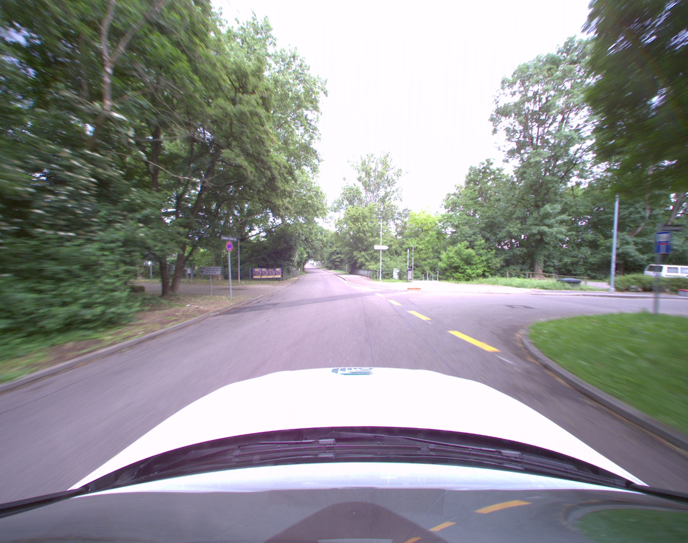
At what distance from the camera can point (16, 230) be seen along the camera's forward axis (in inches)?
229

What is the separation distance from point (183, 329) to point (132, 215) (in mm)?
3785

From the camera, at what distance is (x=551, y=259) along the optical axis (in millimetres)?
27892

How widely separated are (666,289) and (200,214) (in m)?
27.2

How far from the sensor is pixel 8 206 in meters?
5.48

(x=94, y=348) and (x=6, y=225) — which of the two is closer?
(x=94, y=348)

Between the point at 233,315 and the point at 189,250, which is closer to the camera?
the point at 233,315

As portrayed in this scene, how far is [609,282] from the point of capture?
53.3ft

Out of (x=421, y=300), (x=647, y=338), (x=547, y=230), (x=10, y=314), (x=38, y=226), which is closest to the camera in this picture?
(x=10, y=314)

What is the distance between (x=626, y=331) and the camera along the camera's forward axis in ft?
18.7

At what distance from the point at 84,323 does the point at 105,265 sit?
1445 millimetres

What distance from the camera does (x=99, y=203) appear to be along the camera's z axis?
6.76 metres

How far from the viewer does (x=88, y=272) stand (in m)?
6.37

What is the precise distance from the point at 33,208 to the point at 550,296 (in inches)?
773

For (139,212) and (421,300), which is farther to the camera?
(421,300)

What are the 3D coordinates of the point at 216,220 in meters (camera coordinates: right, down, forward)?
(-6.69, -2.46, 13.02)

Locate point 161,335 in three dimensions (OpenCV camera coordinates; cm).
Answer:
(-439, 151, 604)

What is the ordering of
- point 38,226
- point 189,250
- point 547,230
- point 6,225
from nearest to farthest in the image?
point 6,225, point 38,226, point 189,250, point 547,230

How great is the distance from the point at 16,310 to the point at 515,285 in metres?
22.5

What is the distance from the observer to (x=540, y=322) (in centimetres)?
653

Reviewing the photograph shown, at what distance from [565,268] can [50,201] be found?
3707 cm

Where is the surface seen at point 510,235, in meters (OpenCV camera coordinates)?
(17.60, -3.71, 27.95)

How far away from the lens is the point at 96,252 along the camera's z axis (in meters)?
6.46
